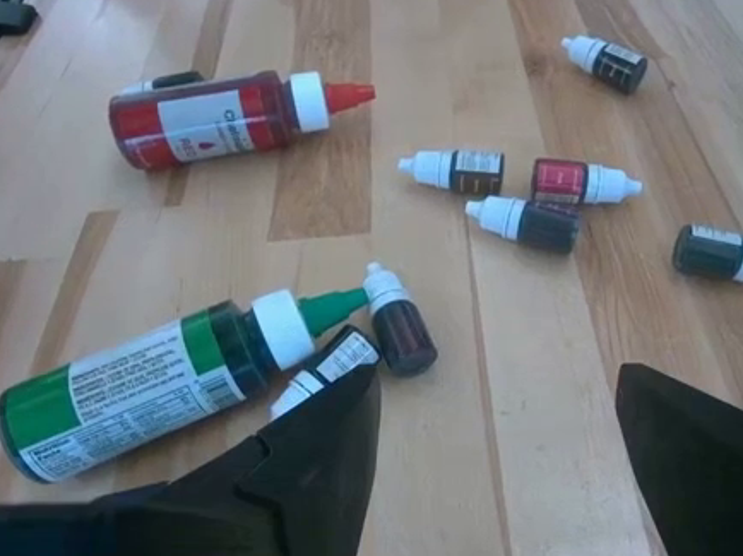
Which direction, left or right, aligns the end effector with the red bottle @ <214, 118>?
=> left
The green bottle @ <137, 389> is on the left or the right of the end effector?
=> left
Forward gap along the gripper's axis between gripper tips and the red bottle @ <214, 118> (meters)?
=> 0.172
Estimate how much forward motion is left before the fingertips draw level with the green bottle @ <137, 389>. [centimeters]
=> 5.7
